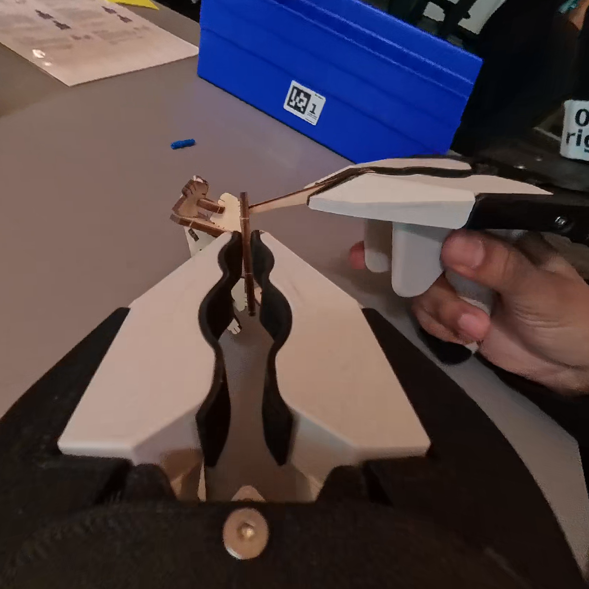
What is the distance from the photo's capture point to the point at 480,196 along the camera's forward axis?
0.16 meters

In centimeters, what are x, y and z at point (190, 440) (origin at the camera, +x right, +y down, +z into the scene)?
(-1.9, 2.5, 6.8)

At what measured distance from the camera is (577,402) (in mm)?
249

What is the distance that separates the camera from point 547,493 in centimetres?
23.8

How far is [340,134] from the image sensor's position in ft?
1.31

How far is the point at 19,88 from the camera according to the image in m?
0.29

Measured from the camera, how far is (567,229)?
0.17 metres

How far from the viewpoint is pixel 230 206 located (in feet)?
0.49

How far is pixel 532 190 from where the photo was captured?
175 millimetres

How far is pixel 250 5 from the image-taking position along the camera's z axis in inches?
13.53

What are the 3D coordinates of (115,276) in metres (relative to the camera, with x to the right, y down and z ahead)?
(-0.107, -0.012, 0.214)

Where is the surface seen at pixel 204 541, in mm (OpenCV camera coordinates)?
(-12, 31, 50)
